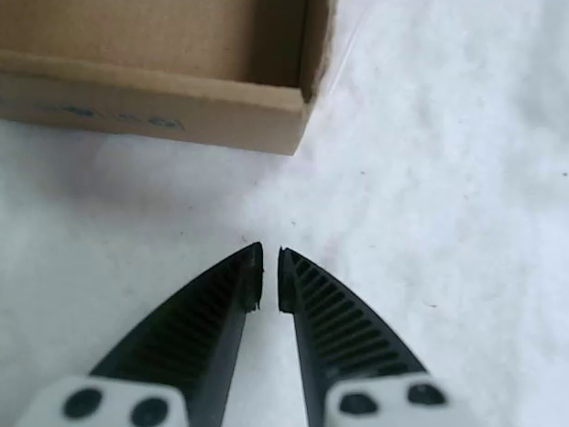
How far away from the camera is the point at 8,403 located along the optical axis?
156 millimetres

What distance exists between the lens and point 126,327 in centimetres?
16.1

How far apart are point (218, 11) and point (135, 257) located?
0.10m

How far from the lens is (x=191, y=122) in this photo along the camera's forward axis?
13.4 cm

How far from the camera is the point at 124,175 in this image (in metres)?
0.17

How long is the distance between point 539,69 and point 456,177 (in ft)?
0.18

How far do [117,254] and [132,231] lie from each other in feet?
0.03

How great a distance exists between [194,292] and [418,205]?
0.10 meters

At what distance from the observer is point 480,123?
6.73 inches

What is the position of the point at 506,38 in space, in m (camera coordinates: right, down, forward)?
(0.092, -0.073, 0.170)

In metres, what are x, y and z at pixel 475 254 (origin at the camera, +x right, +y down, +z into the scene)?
(0.077, 0.016, 0.166)

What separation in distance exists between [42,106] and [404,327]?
15.2 centimetres

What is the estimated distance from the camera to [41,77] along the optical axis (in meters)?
0.11

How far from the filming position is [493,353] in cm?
16.3

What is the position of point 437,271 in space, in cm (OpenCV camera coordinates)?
(6.1, 2.3, 16.5)

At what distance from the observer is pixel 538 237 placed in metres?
0.16

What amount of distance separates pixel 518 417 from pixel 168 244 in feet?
0.50

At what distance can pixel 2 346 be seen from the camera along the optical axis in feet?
0.52
